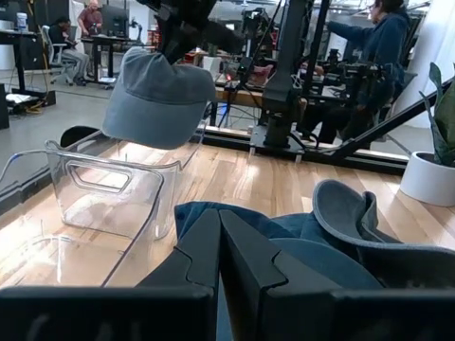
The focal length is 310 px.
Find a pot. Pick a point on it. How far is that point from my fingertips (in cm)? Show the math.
Where the fingertips would meet: at (223, 226), depth: about 11.0 cm
Pot: at (433, 183), depth: about 56.4 cm
Forward = object depth - fingertip depth = 56.4 - 11.0 = 45.4 cm
Right of the fingertips: about 43.4 cm
Down from the fingertips: about 0.0 cm
Total distance = sqrt(forward^2 + right^2 + down^2) = sqrt(45.4^2 + 43.4^2 + 0.0^2) = 62.8 cm
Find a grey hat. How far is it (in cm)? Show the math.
Position in the image: (164, 91)
Opposite edges: (115, 88), (202, 117)
Apparent span = sqrt((202 - 115)^2 + (117 - 88)^2) = 92 px
True span: about 14.2 cm
Depth = focal length * true span / apparent span = 310 * 14.2 / 92 = 47.8 cm
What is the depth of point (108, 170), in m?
0.344
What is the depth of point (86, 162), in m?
0.343
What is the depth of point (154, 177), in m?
0.334
